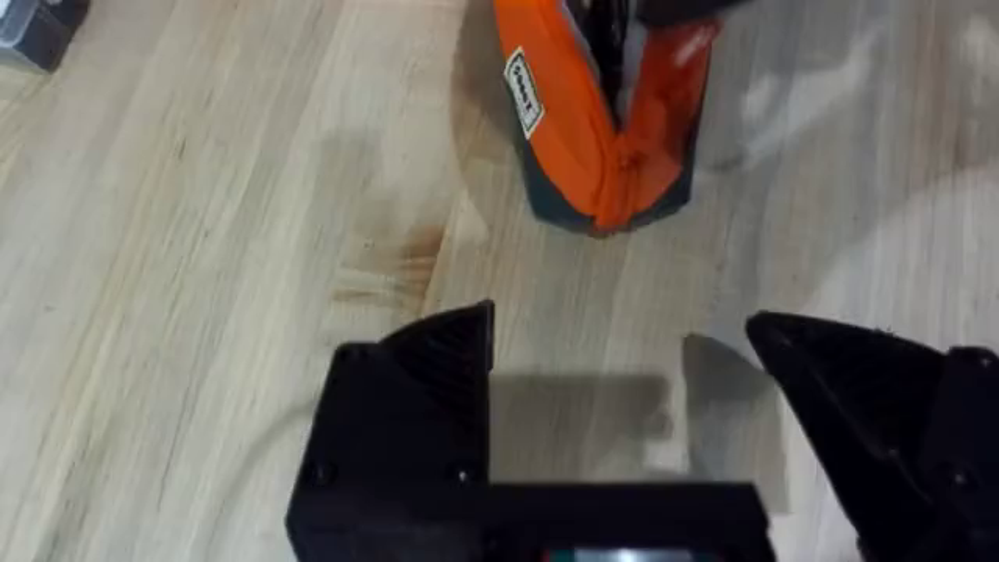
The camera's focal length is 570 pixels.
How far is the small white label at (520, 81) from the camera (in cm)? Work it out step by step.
Real size ≈ 3.6 cm
Opposite edges: (512, 55), (536, 128)
Size in pixels = √((536 − 512)² + (128 − 55)²) = 77 px
Distance = focal length × real size ÷ size in pixels = 570 × 3.6 ÷ 77 = 26.6 cm
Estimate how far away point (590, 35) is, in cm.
27.2
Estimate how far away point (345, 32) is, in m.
0.319
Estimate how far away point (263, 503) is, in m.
0.260
